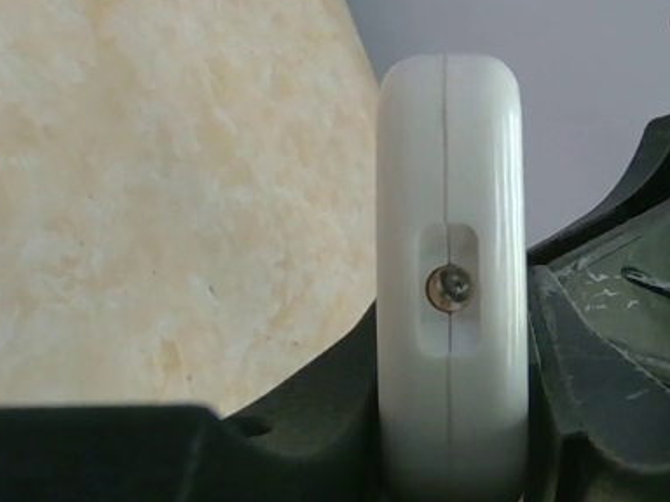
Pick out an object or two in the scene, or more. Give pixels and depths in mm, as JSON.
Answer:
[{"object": "remote", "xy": [454, 272], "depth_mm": 83}]

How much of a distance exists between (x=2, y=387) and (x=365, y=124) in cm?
46.5

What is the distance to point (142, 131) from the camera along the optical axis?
47.5 cm

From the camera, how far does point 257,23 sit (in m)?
0.630

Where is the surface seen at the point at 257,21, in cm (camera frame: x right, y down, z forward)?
(-6.3, -19.0, 63.1)

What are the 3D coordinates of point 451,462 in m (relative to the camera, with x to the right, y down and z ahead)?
(0.013, 0.024, 0.085)

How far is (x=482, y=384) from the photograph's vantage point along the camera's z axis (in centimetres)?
8.3

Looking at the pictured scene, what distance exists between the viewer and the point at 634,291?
19.9 centimetres

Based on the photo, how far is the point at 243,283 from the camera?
50.8 cm

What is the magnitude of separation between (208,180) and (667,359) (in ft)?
1.194

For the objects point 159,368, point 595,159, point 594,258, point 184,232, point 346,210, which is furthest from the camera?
point 595,159

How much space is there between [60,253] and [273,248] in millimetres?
175

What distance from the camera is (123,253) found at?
1.414 feet

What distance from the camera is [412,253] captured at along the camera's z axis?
0.084 meters

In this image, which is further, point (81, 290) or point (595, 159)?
point (595, 159)

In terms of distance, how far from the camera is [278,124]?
1.995ft

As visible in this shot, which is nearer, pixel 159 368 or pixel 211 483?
pixel 211 483
